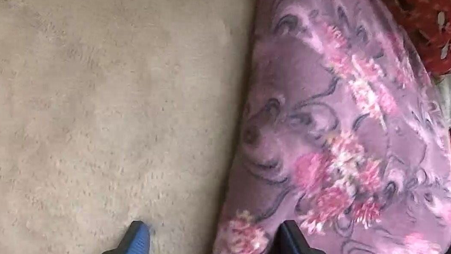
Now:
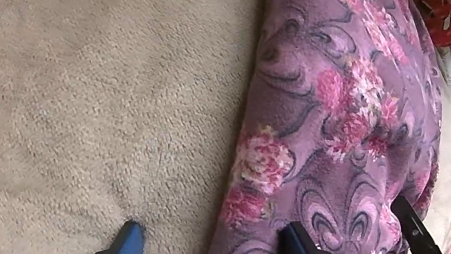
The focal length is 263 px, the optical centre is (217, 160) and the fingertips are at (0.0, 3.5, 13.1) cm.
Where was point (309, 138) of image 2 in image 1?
[283, 218]
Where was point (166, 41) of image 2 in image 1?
[152, 120]
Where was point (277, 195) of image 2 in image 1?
out of view
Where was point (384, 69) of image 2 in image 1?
[366, 135]
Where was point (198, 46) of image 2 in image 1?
[182, 124]
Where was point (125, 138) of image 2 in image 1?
[114, 217]
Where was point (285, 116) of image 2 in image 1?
[262, 203]
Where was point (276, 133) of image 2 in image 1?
[252, 217]
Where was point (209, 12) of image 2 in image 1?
[195, 82]
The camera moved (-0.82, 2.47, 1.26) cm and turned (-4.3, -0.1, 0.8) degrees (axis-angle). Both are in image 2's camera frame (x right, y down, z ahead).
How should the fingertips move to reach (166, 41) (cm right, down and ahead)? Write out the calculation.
Match in image 1: (152, 120)
Lens distortion: too large to triangulate
Estimated depth ~ 12.1 cm
Right of the camera ~ -2.6 cm
Down from the camera ~ -6.0 cm
Offset = (right, down, depth) - fingertips = (-2.6, -6.0, 12.1) - (0.0, 3.5, 13.1) = (-2.6, -9.5, -1.0) cm
Between the fingers? no
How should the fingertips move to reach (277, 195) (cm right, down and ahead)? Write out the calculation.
Match in image 1: out of view, so can't triangulate
Estimated depth ~ 11.1 cm
Right of the camera = (x - centre x) * depth / focal length = (277 - 217) * 11.1 / 263 = 2.5 cm
Down from the camera = (y - centre y) * depth / focal length = (195 - 160) * 11.1 / 263 = 1.5 cm
Offset = (right, down, depth) - fingertips = (2.5, 1.5, 11.1) - (0.0, 3.5, 13.1) = (2.5, -2.0, -2.0) cm
Between the fingers? no
